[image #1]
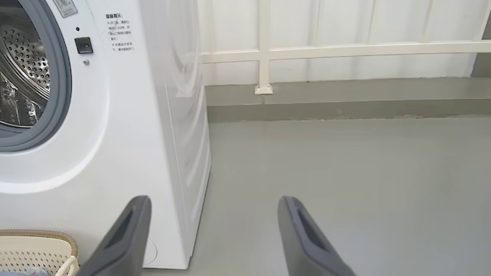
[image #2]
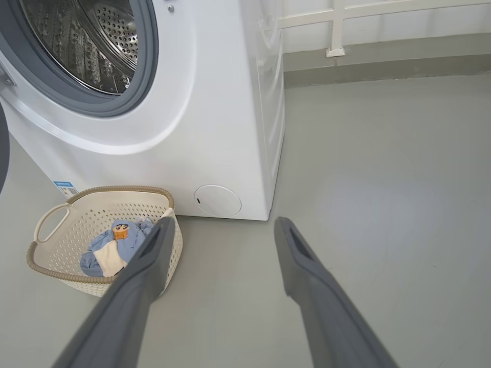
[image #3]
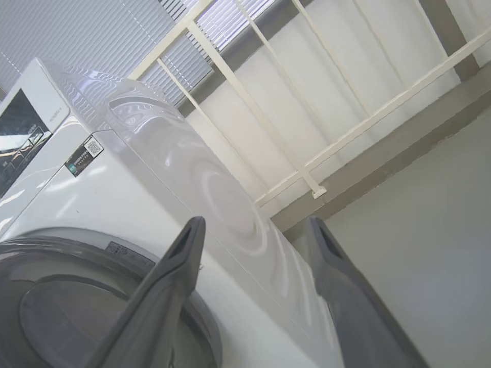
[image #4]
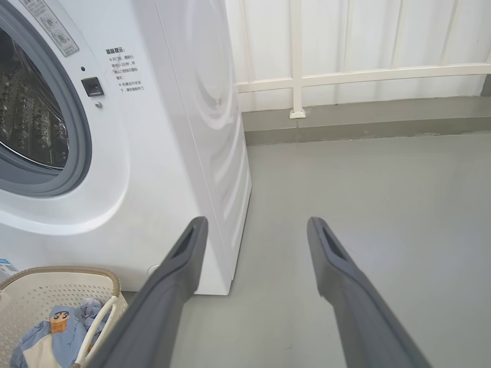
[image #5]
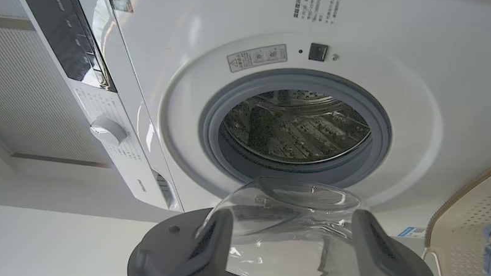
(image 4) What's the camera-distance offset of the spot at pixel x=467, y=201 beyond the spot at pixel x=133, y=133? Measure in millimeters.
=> 352 mm
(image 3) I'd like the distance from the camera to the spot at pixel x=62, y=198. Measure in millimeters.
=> 356 mm
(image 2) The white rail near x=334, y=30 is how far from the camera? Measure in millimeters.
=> 991 mm
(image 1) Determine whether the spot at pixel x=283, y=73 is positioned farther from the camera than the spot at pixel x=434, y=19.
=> Yes
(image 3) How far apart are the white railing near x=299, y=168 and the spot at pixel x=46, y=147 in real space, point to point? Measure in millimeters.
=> 962 mm
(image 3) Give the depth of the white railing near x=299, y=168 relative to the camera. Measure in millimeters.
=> 1152 mm
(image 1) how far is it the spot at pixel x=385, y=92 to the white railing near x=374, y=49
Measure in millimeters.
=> 171 mm
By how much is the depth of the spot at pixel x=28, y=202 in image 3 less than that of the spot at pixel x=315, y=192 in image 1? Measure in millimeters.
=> 492 mm
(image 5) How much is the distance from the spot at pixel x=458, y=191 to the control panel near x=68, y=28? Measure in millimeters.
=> 652 mm
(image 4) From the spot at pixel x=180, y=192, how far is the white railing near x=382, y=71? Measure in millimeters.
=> 952 mm
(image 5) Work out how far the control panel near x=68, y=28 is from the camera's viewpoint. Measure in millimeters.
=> 405 mm
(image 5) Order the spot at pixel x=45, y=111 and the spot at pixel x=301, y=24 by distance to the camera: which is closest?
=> The spot at pixel x=301, y=24
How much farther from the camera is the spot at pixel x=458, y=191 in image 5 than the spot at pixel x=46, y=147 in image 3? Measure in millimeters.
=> 176 mm
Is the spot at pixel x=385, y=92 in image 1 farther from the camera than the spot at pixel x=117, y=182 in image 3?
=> Yes
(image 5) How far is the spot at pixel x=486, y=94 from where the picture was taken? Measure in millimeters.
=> 354 mm
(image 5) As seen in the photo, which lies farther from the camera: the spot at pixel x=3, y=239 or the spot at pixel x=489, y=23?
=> The spot at pixel x=3, y=239
